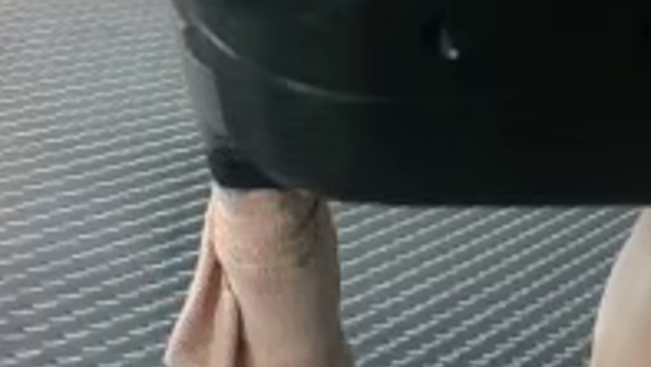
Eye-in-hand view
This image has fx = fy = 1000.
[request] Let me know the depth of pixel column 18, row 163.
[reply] About 26.2 inches.
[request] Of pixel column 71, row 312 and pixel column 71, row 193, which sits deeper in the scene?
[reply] Pixel column 71, row 193.
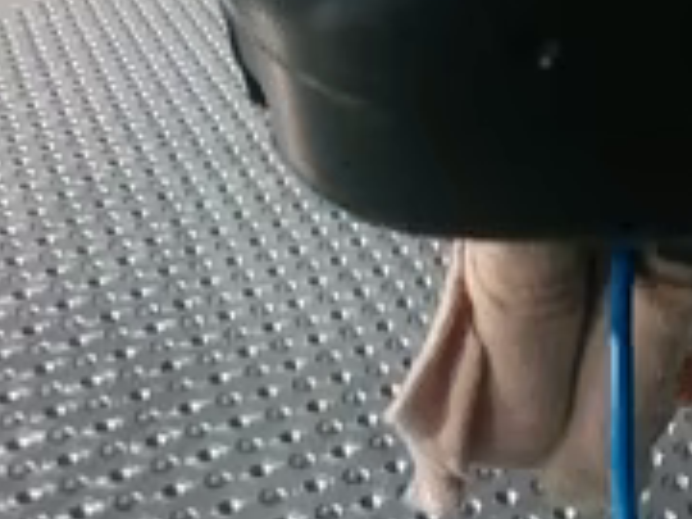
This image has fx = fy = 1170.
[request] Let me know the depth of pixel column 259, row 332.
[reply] About 18.3 inches.
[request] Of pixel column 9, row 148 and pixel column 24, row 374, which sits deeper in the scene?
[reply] Pixel column 9, row 148.
